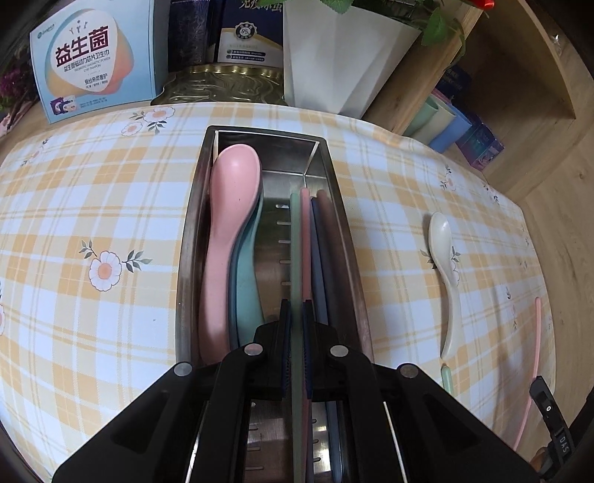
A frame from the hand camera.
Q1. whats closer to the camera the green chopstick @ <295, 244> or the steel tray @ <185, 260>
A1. the steel tray

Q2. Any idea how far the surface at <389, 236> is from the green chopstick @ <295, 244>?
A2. 3.9 in

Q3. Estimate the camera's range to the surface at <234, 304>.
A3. 4.6 in

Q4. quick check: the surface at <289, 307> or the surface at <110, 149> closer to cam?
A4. the surface at <289, 307>

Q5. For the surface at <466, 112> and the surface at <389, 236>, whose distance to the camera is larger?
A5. the surface at <466, 112>

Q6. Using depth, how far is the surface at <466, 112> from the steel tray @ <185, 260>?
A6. 28.3 in

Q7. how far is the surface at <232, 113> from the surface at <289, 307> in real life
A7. 9.0 in

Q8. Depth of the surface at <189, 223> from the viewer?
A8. 4.4 in

